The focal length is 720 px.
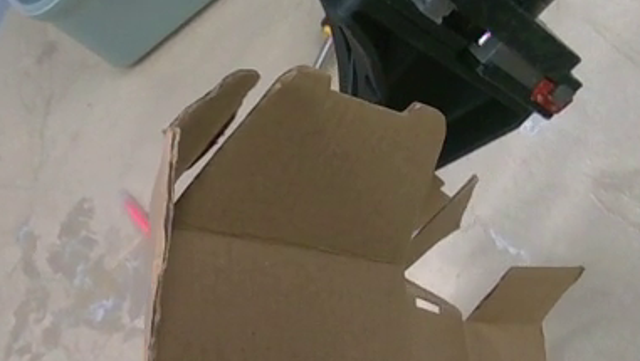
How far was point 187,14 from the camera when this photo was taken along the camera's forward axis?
539 millimetres

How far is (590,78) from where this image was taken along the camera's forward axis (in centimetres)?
44.2

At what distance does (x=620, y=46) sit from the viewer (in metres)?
0.444

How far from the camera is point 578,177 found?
42.2cm

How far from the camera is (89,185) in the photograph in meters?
0.524

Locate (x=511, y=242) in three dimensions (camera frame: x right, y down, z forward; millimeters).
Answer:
(103, 35, 418)

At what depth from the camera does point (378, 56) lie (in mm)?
243

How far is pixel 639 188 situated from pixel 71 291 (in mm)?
360

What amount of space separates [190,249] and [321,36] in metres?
0.348

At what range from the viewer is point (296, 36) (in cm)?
51.6

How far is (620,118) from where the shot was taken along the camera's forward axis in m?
0.427

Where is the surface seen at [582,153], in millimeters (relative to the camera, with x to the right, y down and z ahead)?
(140, -13, 426)

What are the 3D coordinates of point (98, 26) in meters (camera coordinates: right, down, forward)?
(-0.153, -0.106, 0.492)

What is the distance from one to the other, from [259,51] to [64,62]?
0.575ft

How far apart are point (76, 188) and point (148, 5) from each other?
0.143 meters

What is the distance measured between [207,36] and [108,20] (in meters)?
0.078

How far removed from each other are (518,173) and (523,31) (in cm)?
20.4

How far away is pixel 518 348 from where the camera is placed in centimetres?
33.8
